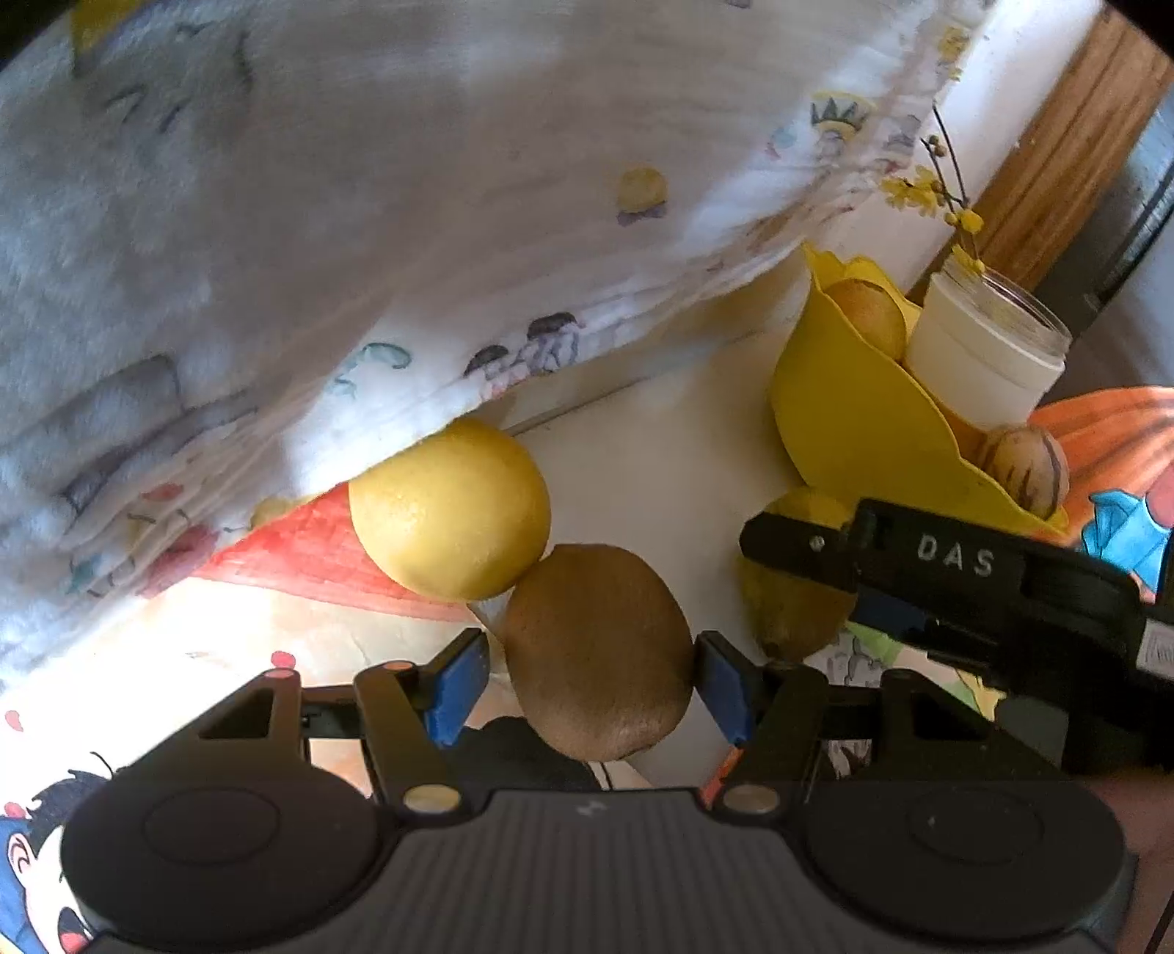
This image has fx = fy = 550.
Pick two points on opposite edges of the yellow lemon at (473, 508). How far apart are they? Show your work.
Real span ≈ 5.4 cm
Edges: (376, 564), (539, 472)
Apparent span = √((539 − 376)² + (564 − 472)²) = 187 px
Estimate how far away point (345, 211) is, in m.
0.05
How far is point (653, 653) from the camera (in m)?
0.13
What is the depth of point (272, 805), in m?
0.05
